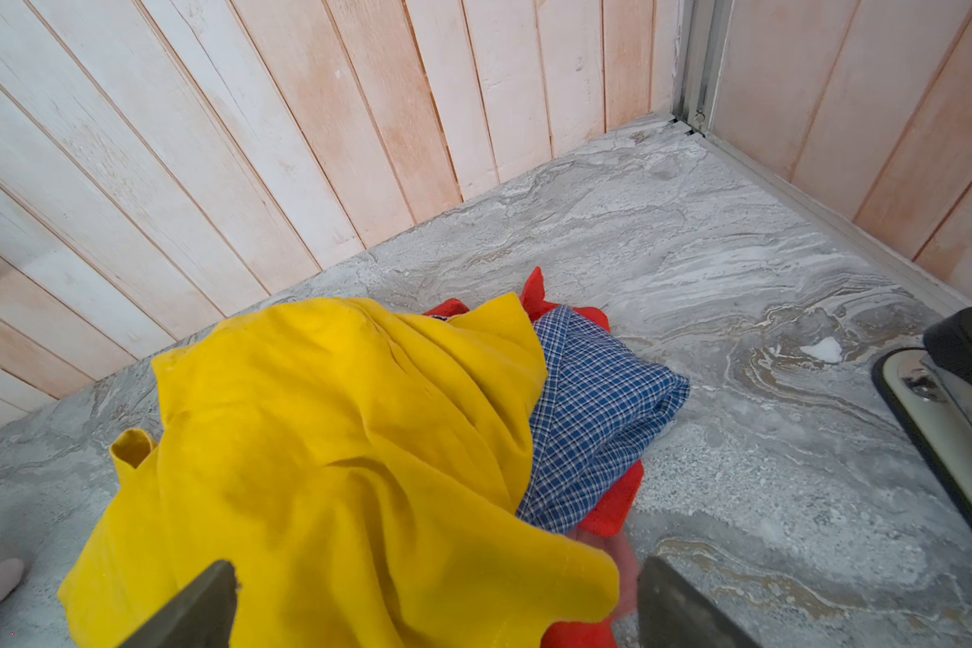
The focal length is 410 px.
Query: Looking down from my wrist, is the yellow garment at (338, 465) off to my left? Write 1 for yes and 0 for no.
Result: 1
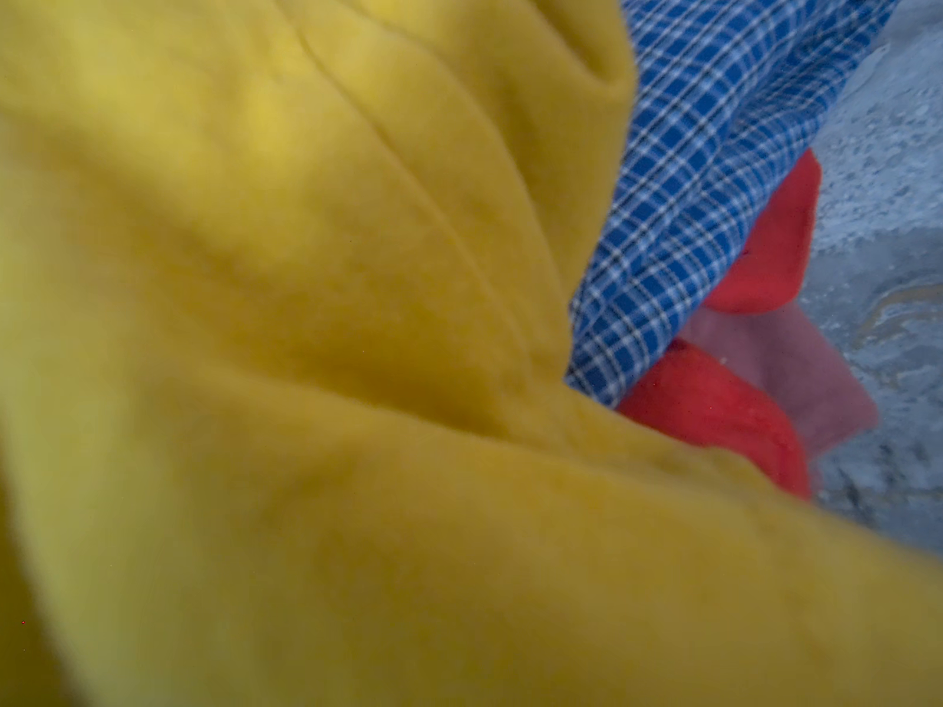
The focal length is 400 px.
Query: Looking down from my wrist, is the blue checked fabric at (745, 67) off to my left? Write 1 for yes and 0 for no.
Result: 0
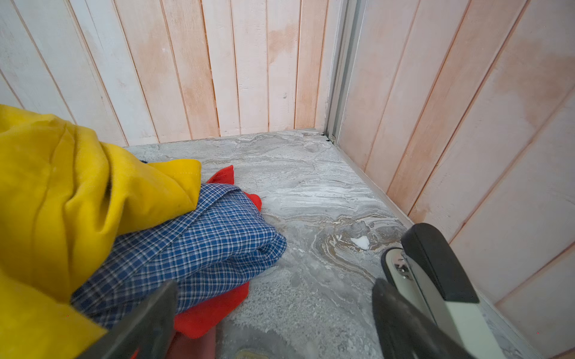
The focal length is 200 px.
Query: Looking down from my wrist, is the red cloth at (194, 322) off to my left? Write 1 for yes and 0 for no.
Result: 1
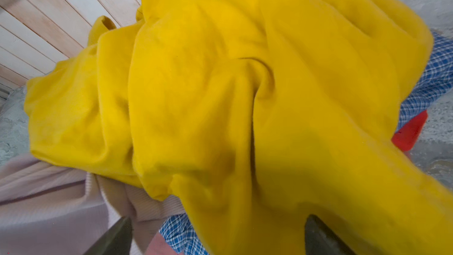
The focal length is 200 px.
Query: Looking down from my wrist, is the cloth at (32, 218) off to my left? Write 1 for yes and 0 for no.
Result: 1
